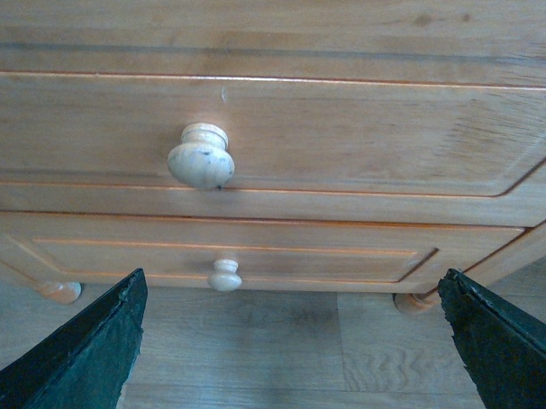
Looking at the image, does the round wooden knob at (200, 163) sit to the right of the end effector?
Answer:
No.
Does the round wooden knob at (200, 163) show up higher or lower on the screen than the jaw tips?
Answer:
Higher.
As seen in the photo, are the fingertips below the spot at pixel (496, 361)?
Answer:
No.
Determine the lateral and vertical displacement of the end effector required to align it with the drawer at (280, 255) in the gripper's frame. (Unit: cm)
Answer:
0.7 cm to the right, 9.3 cm down.
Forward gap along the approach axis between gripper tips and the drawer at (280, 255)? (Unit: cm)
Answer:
Approximately 12.3 cm.
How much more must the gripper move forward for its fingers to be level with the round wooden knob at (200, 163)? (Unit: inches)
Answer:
Approximately 1.7 in.
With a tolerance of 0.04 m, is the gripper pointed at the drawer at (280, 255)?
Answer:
No.
